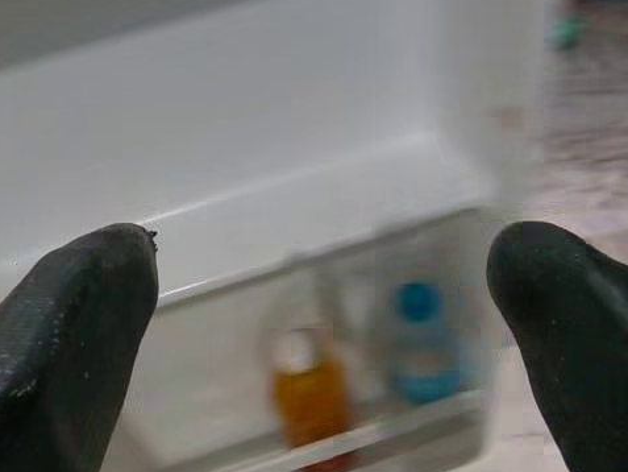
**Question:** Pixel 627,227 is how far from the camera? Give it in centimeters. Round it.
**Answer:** About 100 cm.

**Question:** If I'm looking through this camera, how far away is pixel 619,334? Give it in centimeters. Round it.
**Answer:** About 7 cm.

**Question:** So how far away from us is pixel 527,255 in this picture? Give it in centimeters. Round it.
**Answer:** About 9 cm.

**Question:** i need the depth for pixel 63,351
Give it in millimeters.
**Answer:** About 64 mm.

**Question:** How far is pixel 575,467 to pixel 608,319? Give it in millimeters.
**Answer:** About 24 mm.

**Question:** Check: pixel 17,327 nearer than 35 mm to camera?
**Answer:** No.

